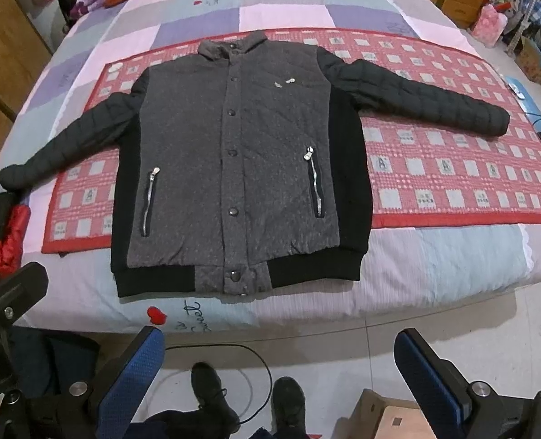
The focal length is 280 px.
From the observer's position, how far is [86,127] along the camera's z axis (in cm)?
59.4

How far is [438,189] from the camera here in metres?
0.506

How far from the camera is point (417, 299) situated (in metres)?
0.457

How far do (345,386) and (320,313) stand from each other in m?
0.541

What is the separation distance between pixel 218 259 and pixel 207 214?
0.086m

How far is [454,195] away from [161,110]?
69.8 cm

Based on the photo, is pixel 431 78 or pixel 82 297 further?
pixel 431 78

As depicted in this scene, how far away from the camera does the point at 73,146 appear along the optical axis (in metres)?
0.583

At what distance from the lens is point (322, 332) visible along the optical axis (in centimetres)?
87.0

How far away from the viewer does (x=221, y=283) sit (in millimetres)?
450

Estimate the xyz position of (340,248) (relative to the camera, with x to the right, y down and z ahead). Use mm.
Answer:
(118, 48, 454)

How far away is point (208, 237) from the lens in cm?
47.5

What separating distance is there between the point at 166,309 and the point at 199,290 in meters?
0.079

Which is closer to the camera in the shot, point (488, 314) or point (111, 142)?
point (111, 142)

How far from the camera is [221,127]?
1.879 feet

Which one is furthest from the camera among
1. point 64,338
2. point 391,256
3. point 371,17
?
point 371,17

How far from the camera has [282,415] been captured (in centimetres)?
72.0

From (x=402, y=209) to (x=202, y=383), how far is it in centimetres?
80.3

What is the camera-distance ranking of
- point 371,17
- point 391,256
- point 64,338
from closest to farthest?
point 391,256, point 64,338, point 371,17

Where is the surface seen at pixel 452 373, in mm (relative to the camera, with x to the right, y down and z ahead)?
(63, 52, 70)

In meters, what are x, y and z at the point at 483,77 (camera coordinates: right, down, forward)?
(0.729, -0.530, 0.664)

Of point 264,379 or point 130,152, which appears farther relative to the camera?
point 264,379

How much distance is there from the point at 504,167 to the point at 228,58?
78.9cm
